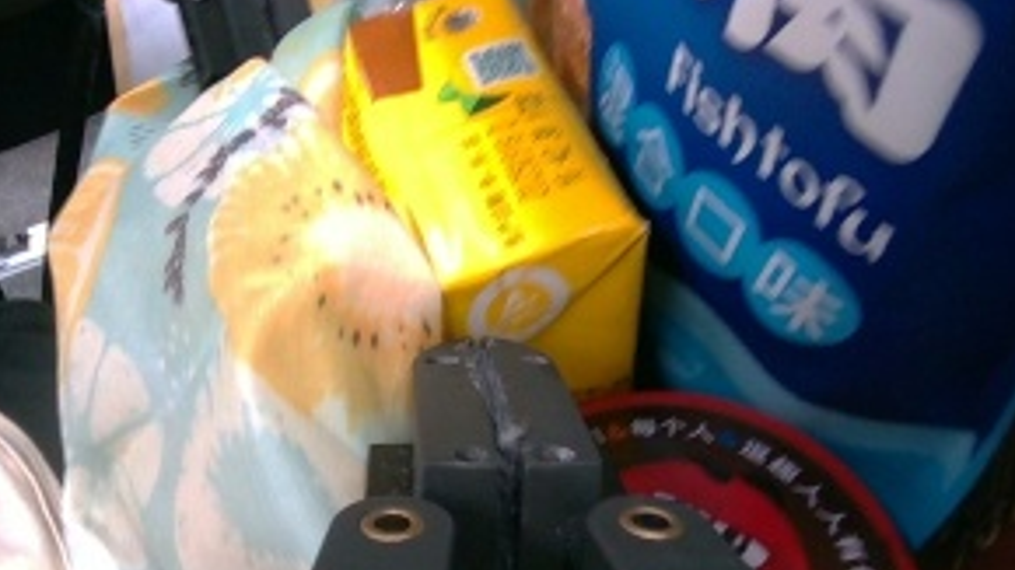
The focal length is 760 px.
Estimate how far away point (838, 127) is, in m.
0.080
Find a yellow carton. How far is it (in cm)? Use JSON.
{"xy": [498, 155], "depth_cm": 10.7}
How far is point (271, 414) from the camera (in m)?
0.096
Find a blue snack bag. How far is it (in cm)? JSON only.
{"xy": [883, 134], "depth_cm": 7.7}
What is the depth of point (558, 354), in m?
0.110
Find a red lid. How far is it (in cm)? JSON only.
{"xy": [761, 501], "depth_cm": 10.7}
